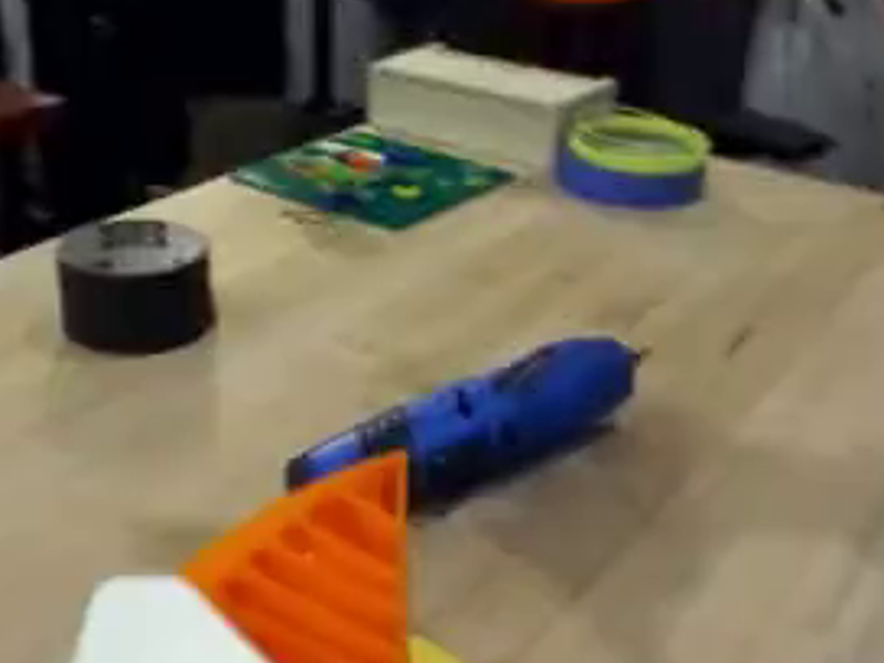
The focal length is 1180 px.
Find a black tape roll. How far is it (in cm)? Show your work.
Pixel: (134, 261)
Edge pixels: (59, 293), (208, 279)
Size in the image = sqrt((208 - 59)**2 + (293 - 279)**2) = 150 px
True size ~ 8.0 cm
Depth = focal length * true size / size in the image = 1180 * 8.0 / 150 = 62.9 cm
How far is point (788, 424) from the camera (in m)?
0.62
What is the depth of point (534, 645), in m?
0.46
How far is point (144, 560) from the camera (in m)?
0.49
